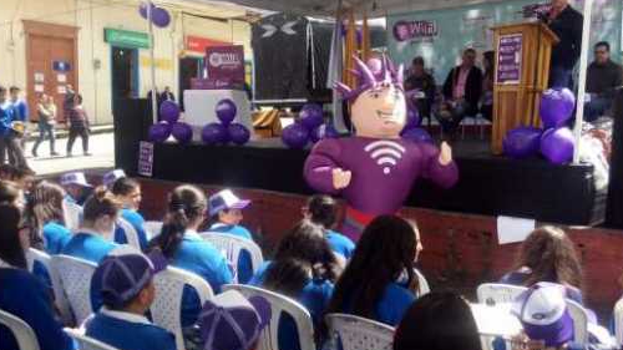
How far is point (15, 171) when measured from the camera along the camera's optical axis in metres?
5.87

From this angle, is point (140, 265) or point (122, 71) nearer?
point (140, 265)

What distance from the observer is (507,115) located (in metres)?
5.82

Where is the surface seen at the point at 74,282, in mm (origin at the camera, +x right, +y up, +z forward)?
(-1165, -526, 3378)

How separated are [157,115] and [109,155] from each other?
18.7 ft

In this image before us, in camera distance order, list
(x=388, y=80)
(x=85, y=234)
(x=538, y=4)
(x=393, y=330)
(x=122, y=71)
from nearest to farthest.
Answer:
(x=393, y=330), (x=85, y=234), (x=388, y=80), (x=538, y=4), (x=122, y=71)

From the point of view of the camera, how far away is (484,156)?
5760mm

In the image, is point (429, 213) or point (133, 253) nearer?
point (133, 253)

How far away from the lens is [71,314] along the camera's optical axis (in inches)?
145

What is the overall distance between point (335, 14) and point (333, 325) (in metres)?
8.00

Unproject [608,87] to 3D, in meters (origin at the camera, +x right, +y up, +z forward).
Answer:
(3.31, 0.97, 7.72)

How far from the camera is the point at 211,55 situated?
10.4m

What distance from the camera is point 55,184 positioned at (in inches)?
180

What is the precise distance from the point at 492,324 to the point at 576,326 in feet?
1.58

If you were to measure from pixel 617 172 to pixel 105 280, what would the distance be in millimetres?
3921

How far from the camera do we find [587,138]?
539 cm

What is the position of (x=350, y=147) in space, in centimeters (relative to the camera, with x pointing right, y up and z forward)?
(28, 20, 501)

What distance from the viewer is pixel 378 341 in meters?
2.40

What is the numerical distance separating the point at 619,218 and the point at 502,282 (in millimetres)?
2126

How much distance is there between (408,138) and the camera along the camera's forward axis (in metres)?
5.16

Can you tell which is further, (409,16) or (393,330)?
(409,16)

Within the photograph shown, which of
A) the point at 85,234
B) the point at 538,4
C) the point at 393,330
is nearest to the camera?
the point at 393,330

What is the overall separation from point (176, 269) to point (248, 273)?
3.05ft
